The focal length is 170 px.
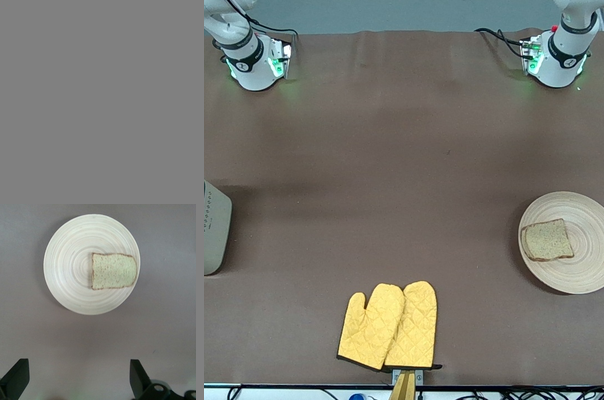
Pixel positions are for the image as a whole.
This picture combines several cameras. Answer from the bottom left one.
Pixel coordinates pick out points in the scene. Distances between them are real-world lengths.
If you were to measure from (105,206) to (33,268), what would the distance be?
293 millimetres

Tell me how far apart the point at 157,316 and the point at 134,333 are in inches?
4.45

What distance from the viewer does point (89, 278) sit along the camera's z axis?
564 millimetres

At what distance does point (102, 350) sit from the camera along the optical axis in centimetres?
66.9

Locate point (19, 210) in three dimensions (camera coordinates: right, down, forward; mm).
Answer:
(-219, -256, 470)

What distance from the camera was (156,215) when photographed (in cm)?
57.4

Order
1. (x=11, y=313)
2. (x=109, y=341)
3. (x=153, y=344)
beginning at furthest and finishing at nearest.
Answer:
(x=153, y=344) > (x=109, y=341) > (x=11, y=313)

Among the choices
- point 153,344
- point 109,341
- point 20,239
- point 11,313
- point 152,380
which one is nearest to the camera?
point 20,239

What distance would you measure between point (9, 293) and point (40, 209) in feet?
0.871

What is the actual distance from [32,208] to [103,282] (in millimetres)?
297

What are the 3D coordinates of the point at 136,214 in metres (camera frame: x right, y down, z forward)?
(0.124, -0.280, 0.559)

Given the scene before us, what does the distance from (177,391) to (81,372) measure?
0.512m

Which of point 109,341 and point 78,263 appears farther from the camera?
point 109,341

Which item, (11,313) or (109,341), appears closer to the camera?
(11,313)

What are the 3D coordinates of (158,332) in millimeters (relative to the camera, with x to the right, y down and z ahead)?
(248, 126, 712)

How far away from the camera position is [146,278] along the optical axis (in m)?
0.631

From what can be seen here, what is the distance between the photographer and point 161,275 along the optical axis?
0.642 m

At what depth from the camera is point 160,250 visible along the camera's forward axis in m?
0.612

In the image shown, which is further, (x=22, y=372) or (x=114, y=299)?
(x=114, y=299)

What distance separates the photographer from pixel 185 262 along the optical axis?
649 millimetres

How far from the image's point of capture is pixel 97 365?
684 millimetres

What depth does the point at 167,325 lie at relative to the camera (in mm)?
713

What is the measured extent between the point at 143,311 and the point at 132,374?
1.762ft
